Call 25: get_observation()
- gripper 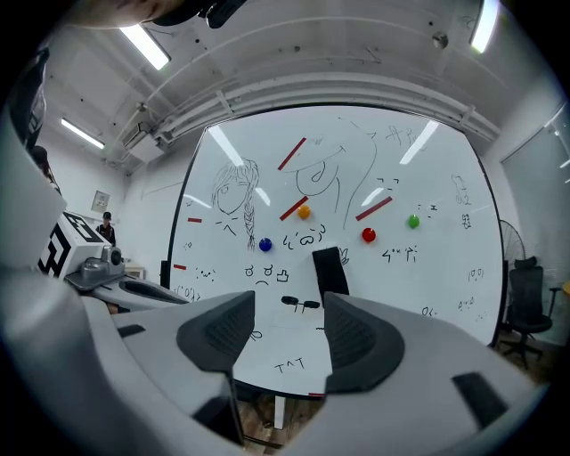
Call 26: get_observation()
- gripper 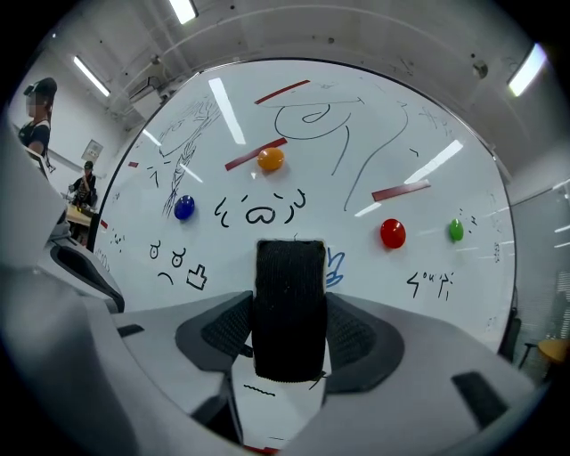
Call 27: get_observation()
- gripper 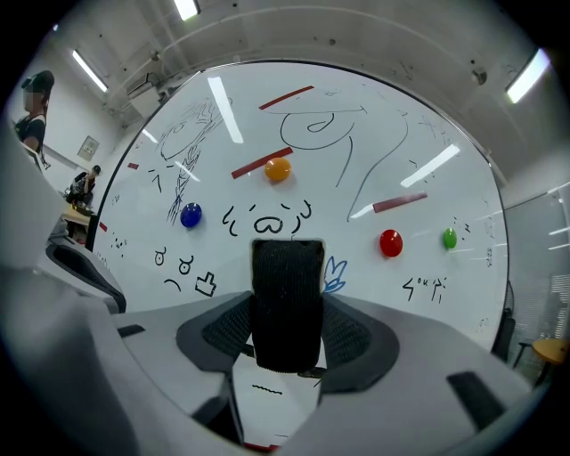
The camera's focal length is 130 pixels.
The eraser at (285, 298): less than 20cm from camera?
yes
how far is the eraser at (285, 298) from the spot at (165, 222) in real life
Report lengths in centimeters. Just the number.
17.6
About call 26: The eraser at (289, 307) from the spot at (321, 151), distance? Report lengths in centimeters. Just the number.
15.8
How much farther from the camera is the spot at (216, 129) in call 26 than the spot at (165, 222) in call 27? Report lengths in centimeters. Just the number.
2.4
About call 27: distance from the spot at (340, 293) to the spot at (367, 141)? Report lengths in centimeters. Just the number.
20.5
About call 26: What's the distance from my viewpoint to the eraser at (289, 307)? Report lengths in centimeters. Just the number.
7.8
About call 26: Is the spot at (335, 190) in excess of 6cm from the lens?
yes
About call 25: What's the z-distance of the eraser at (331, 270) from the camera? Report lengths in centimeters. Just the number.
23.2
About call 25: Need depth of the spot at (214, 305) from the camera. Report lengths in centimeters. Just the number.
6.2
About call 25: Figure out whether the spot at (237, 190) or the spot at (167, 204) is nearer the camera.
spot at (237, 190)
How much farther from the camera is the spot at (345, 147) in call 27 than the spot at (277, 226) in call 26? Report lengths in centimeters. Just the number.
2.9
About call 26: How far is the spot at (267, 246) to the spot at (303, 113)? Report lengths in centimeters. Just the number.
19.7
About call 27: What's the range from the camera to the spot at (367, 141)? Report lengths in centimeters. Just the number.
15.9
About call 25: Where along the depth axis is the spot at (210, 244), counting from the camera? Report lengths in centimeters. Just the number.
33.2
